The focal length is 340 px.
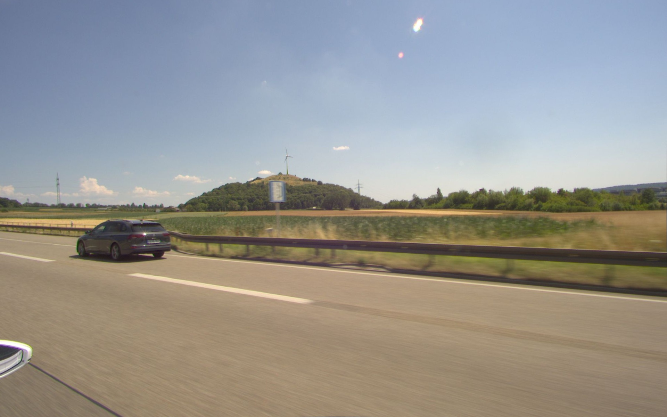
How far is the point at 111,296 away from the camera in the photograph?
670 cm

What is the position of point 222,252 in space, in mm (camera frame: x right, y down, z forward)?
(-4569, 1462, 13957)

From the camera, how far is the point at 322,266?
35.8 ft

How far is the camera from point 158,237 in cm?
1163

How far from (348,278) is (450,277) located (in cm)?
262

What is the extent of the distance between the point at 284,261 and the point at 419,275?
478 centimetres

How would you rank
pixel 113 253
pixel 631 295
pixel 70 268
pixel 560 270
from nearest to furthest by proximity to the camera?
pixel 631 295 → pixel 560 270 → pixel 70 268 → pixel 113 253

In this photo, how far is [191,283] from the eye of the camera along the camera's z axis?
26.7ft

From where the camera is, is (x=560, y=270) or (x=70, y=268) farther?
(x=70, y=268)

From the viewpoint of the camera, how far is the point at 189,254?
1436 centimetres

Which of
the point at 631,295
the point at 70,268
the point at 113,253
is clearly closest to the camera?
the point at 631,295

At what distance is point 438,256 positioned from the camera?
10.9 metres

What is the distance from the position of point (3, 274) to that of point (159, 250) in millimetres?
3843

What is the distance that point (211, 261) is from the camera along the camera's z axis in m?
12.1

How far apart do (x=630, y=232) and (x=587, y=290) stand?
565 cm

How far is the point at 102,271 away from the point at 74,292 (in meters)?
3.14

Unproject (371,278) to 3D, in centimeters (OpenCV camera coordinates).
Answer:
(97, 157, 878)

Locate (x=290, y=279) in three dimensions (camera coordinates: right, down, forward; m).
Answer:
(-1.09, 1.56, 8.53)

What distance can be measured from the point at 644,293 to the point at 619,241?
587cm

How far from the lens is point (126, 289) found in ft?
24.2

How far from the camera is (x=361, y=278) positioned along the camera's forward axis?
879 centimetres

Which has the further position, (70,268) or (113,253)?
(113,253)
